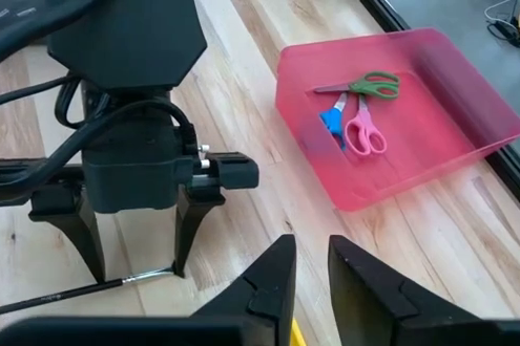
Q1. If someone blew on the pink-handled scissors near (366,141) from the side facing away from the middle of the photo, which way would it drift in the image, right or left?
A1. Left.

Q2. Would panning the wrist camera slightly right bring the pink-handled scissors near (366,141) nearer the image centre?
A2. Yes.

